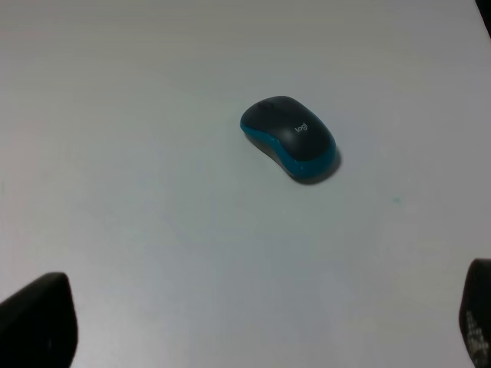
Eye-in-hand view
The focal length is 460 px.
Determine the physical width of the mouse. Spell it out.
Five centimetres
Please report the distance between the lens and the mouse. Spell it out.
Thirty-nine centimetres
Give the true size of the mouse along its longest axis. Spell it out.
Nine centimetres
